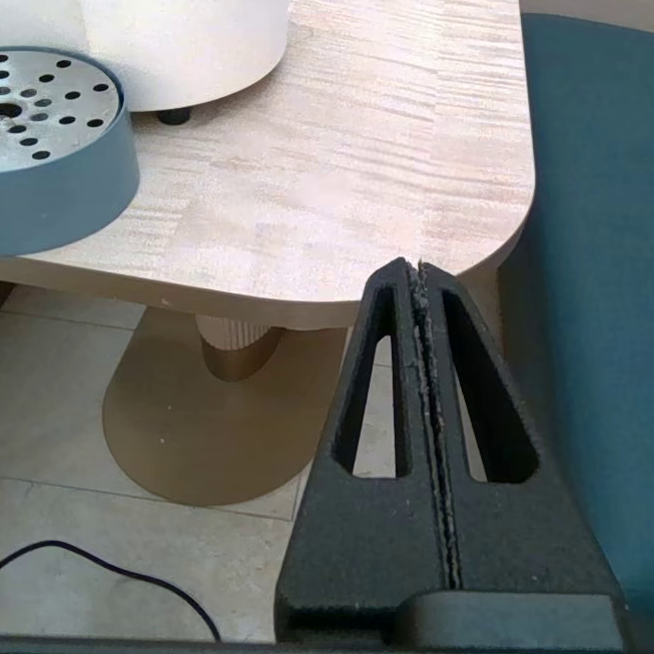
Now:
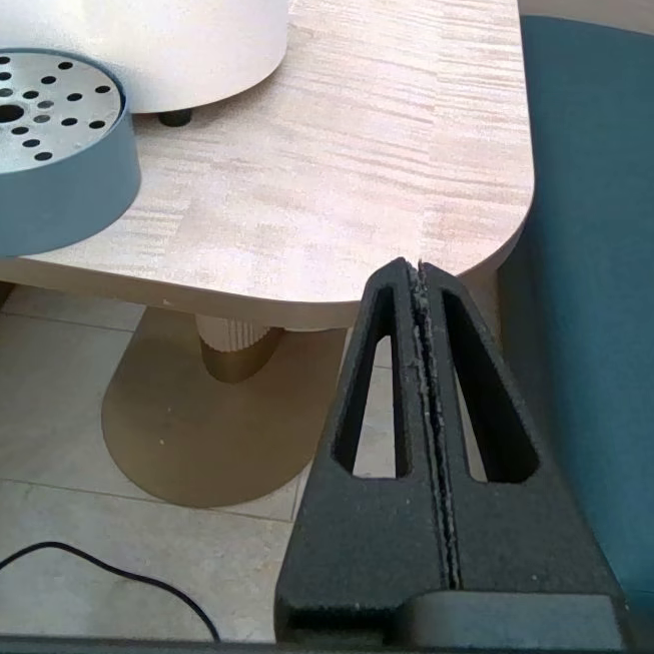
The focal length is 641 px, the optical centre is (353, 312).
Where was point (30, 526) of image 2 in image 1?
[31, 524]
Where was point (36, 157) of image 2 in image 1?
[34, 156]
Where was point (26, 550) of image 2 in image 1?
[27, 548]
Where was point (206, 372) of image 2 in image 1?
[207, 370]
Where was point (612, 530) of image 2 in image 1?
[613, 529]
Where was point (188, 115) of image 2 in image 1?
[187, 113]
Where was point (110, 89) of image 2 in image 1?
[108, 87]
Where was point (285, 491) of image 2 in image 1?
[286, 490]
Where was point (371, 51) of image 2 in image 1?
[371, 49]
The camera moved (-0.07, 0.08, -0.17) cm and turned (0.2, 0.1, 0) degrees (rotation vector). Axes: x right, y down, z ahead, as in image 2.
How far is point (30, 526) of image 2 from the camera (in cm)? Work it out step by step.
Match in image 1: (31, 524)
Lens distortion: small
With the camera's turn undone = (31, 524) rotated by (-0.2, -0.1, 0) degrees = (29, 527)
Parallax in x = 29 − 30 = -1 px, too small to triangulate
Estimated depth ≈ 92.1 cm
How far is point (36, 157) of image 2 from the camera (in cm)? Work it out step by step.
Match in image 1: (34, 156)
Lens distortion: small
With the camera's turn undone = (34, 156) rotated by (-0.2, -0.1, 0) degrees = (33, 158)
Parallax in x = 33 − 36 = -3 px, too small to triangulate
Estimated depth ≈ 29.5 cm
